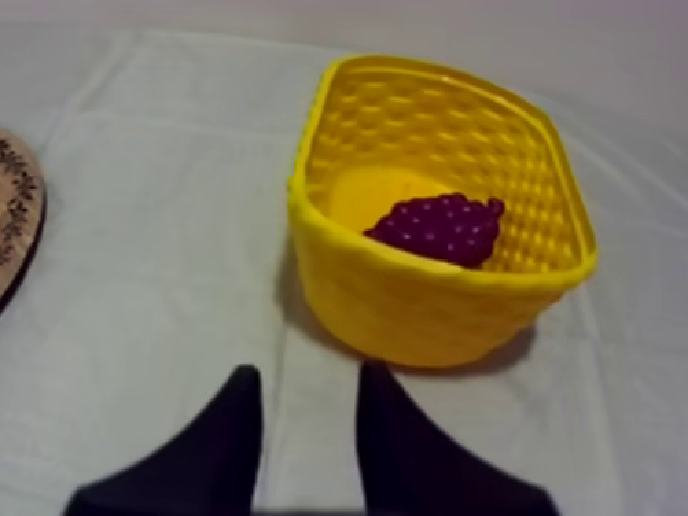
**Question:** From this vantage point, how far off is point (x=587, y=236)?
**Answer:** about 0.297 m

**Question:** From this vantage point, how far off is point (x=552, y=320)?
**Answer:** about 0.378 m

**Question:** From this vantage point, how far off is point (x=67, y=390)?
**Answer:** about 0.284 m

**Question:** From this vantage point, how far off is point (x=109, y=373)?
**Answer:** about 0.297 m

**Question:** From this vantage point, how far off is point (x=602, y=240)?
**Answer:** about 0.448 m

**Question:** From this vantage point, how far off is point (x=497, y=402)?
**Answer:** about 0.325 m

